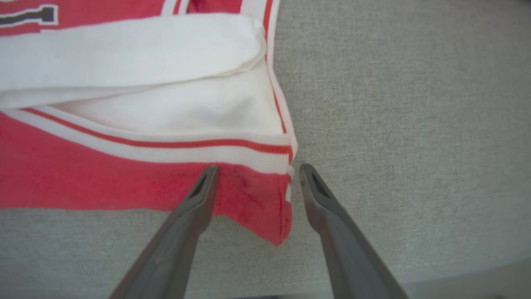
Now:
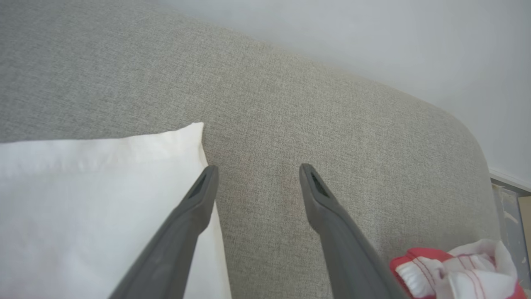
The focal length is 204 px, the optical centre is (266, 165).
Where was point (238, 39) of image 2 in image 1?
out of view
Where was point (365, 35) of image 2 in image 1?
out of view
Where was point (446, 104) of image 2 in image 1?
out of view
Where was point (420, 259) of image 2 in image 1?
out of view
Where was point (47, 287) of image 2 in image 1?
out of view
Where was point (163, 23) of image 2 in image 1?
out of view
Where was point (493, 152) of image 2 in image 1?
out of view
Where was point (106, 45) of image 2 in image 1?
out of view
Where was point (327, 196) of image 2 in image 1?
on the gripper
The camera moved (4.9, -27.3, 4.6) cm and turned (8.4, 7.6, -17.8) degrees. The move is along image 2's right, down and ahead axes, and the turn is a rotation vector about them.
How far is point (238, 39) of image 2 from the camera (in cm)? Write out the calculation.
Match in image 1: out of view, so can't triangulate
Estimated depth ~ 19.9 cm
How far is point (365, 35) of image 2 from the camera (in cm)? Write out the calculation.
Match in image 1: out of view, so can't triangulate
Estimated depth ~ 32.8 cm
